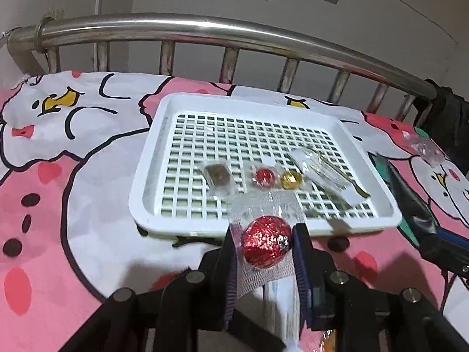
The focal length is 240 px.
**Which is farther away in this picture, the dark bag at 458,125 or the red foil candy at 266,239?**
The dark bag.

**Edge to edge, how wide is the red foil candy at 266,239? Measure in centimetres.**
2.8cm.

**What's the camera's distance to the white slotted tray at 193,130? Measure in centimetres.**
33.7cm.

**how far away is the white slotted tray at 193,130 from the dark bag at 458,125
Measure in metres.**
0.891m.

